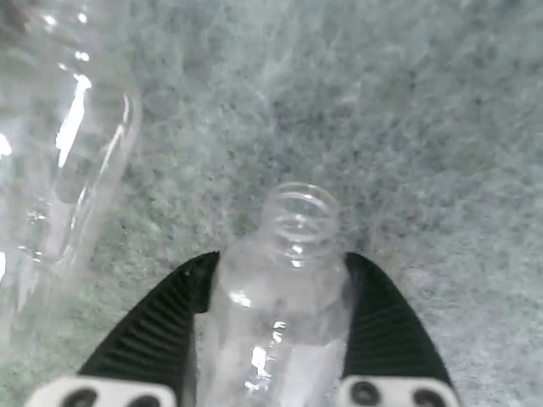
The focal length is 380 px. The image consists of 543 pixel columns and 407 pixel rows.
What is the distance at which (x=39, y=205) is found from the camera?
13.7 centimetres

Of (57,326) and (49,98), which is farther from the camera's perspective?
(57,326)

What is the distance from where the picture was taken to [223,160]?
0.399 ft

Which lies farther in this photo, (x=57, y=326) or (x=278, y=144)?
(x=57, y=326)

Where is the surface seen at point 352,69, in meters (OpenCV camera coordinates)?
(0.020, -0.037, 0.105)

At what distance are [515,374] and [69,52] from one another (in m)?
0.199

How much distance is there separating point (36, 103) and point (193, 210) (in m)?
0.058

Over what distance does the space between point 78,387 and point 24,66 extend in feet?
0.307

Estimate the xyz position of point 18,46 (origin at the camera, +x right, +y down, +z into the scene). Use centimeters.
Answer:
(-7.6, -4.6, 11.1)

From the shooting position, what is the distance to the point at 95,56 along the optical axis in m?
0.110

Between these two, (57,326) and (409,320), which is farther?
(57,326)

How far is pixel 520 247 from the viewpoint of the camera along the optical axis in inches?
5.02

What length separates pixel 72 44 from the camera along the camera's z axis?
0.358 ft

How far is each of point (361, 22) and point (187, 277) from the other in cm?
8.5

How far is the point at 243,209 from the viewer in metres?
0.129

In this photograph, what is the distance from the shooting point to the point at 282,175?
0.122 metres

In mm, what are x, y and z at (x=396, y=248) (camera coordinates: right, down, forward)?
(41, 16, 132)

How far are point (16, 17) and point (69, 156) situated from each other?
1.66 inches

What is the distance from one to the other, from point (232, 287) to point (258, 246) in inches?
0.62

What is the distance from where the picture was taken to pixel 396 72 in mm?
105

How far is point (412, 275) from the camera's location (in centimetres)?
13.7
